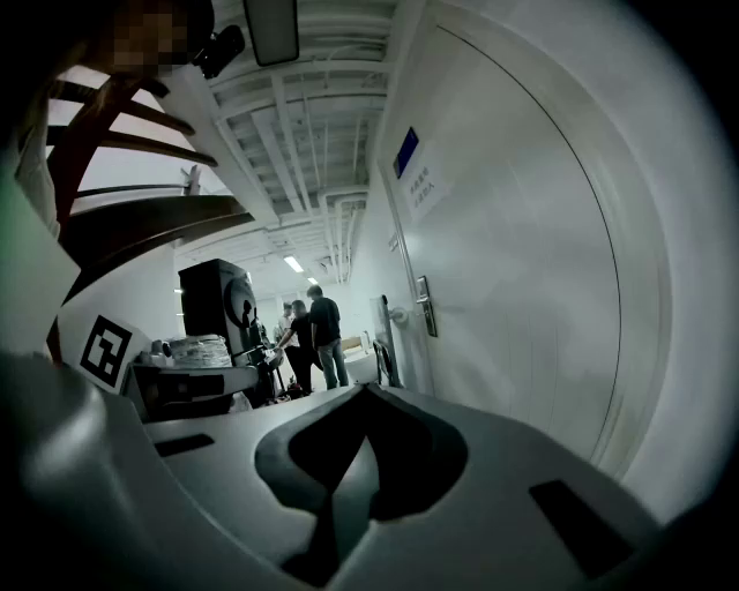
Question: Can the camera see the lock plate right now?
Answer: Yes.

